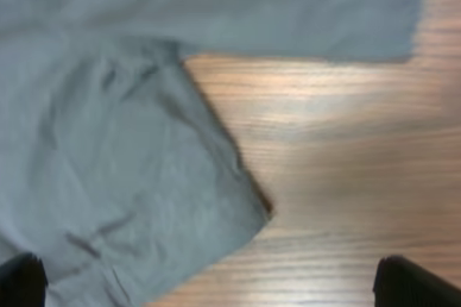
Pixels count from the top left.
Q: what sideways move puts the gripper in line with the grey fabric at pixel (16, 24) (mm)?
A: left: 198
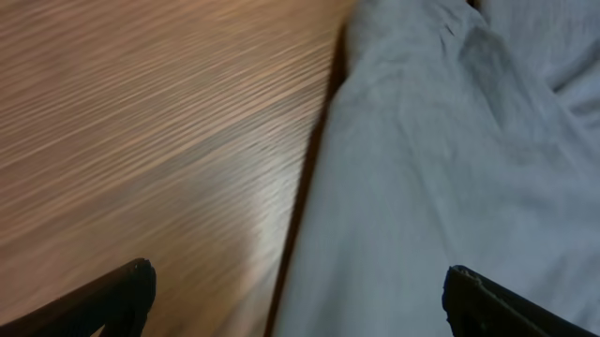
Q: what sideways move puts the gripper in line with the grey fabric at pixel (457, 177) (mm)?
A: right: 126
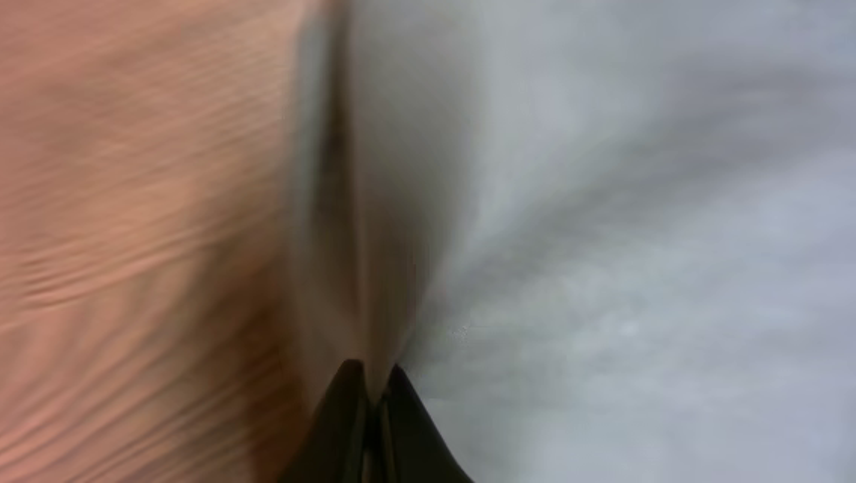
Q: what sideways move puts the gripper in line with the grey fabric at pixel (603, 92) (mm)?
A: right: 94
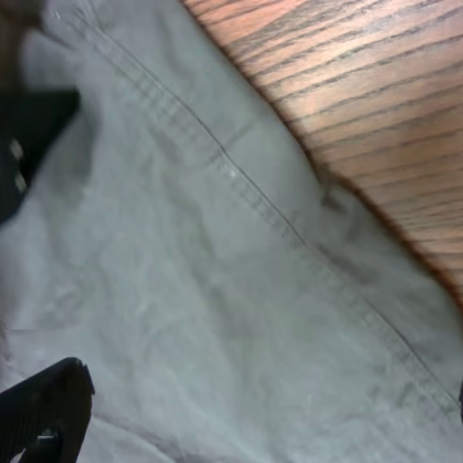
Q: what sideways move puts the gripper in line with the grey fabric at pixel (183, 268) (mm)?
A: left: 60
